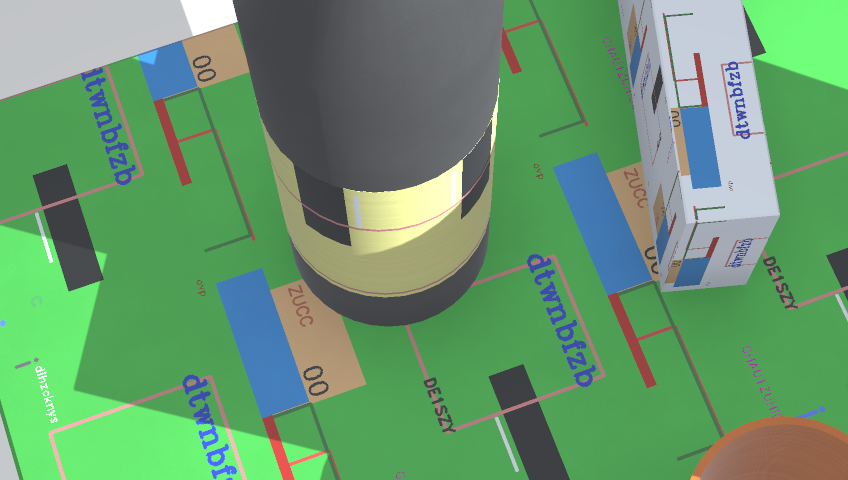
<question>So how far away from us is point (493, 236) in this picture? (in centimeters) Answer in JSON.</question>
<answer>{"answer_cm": 76.7}</answer>
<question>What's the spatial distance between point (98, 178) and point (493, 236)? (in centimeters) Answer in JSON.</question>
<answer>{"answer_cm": 18.0}</answer>
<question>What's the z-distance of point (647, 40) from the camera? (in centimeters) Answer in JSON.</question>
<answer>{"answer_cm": 73.1}</answer>
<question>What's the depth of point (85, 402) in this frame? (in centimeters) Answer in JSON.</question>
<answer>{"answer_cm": 74.2}</answer>
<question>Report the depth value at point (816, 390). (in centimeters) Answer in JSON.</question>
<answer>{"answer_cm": 74.0}</answer>
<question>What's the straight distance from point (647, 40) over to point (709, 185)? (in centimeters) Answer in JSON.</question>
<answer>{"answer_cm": 8.2}</answer>
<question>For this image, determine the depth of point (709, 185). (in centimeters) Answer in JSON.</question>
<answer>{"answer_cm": 68.2}</answer>
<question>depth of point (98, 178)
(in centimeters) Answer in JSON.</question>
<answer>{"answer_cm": 77.9}</answer>
